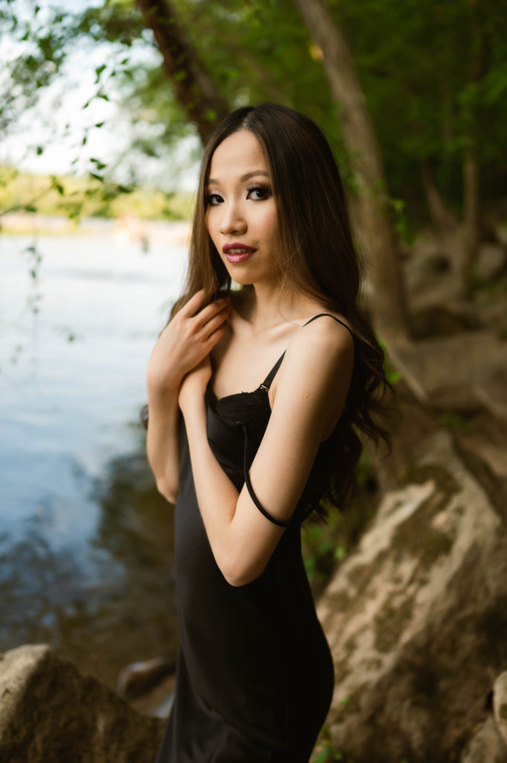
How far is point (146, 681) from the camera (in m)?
4.023
